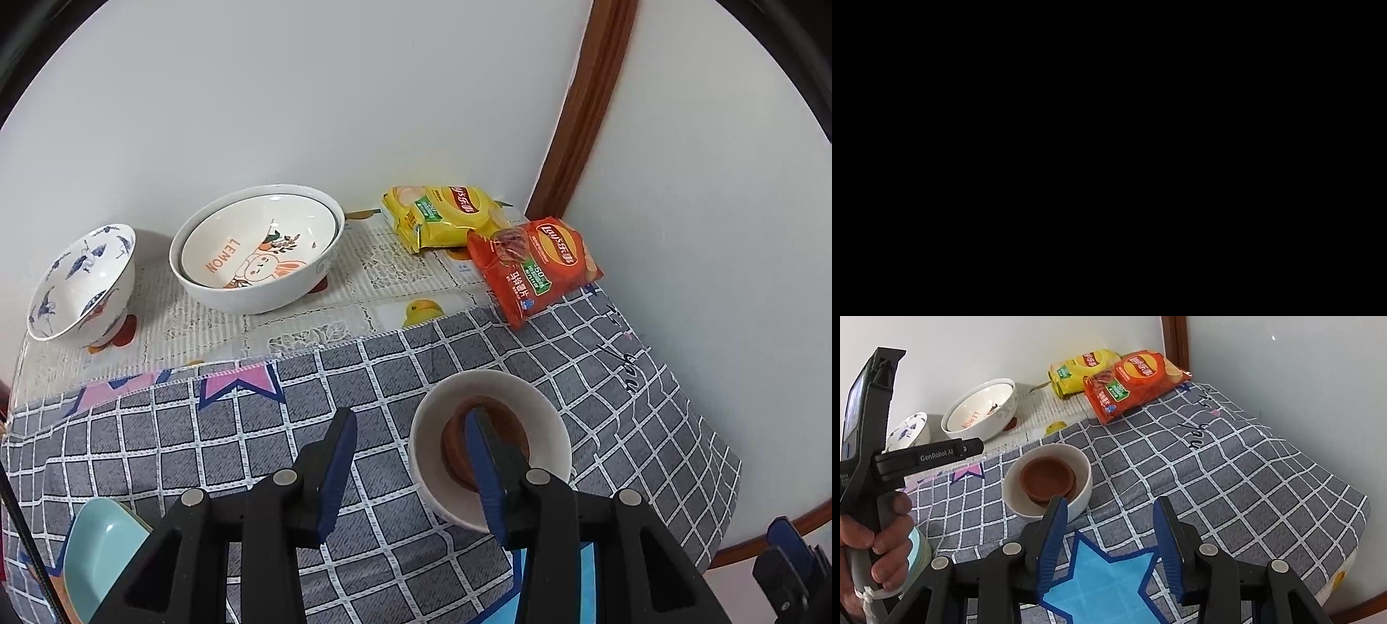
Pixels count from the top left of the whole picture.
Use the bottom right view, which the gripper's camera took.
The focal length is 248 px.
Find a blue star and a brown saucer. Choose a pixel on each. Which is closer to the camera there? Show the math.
Blue star: pixel (1105, 592), depth: about 24.1 cm
Brown saucer: pixel (1047, 477), depth: about 32.8 cm
Comparison: 24.1 < 32.8
Answer: blue star
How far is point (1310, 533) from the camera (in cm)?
21.5
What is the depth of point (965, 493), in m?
0.39
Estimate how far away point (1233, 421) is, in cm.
37.6
